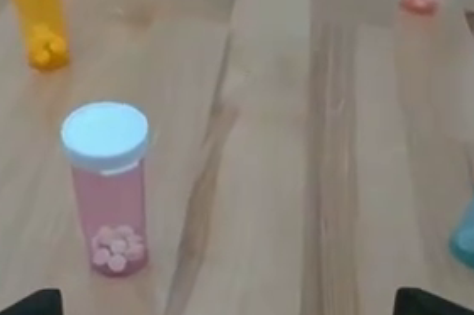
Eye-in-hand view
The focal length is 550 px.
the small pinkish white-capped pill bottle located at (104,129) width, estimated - 2.1 cm
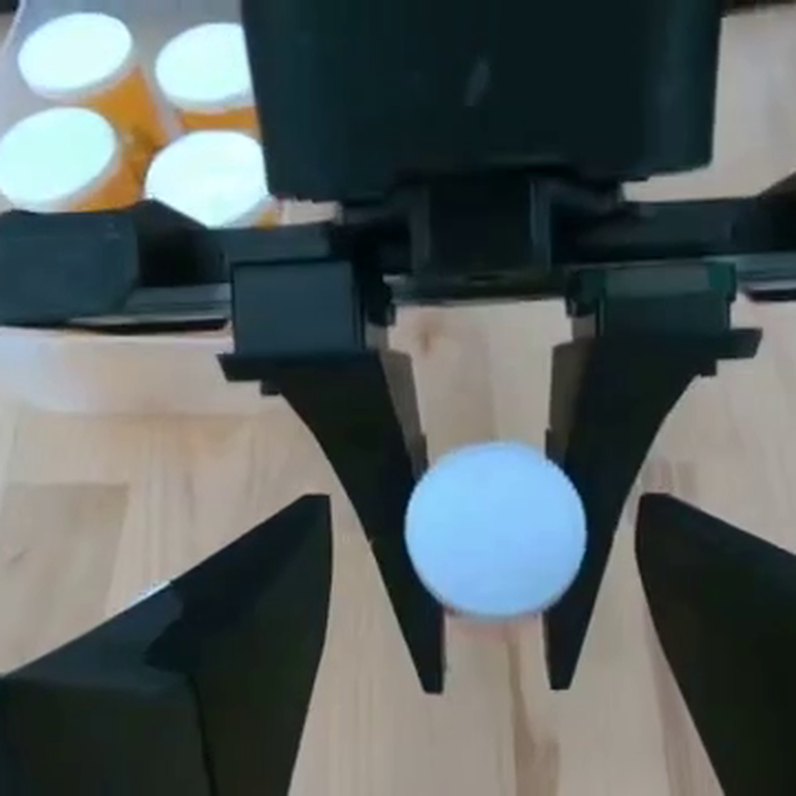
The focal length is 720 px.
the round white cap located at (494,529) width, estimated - 2.3 cm
